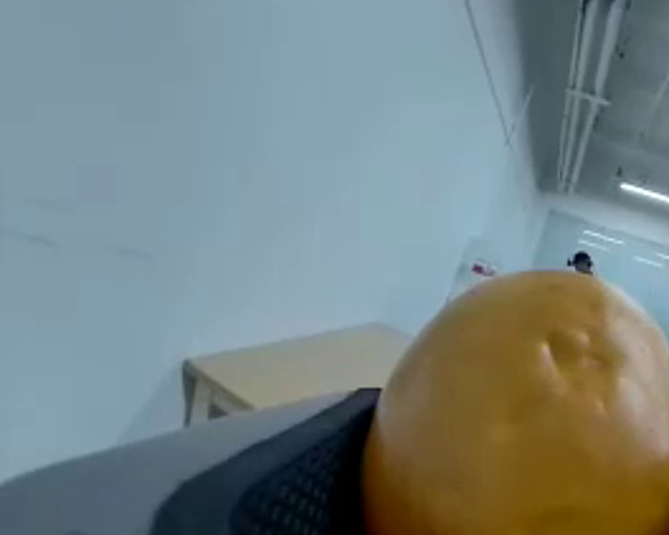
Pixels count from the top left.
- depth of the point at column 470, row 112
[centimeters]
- 166.1cm.
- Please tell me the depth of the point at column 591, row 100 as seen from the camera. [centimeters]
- 214.4cm.
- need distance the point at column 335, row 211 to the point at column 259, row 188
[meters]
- 0.316m.
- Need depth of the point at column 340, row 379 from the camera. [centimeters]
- 99.5cm.
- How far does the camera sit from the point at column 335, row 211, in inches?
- 44.1in.
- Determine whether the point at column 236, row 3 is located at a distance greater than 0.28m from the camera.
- Yes.
